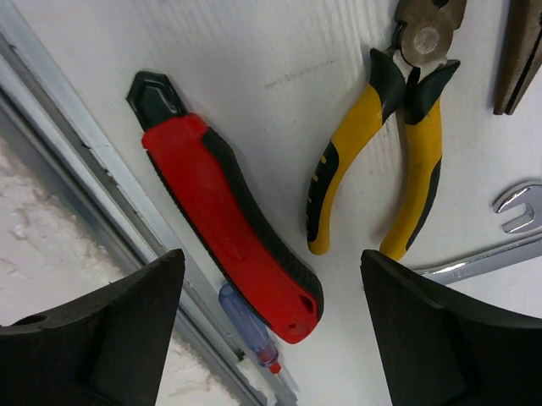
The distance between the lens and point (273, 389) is 10.8 inches.
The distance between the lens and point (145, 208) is 6.7 inches.
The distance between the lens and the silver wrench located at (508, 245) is 7.2 inches.
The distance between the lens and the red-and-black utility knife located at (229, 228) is 6.0 inches.
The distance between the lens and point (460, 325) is 2.7 inches.
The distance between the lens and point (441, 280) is 7.7 inches.
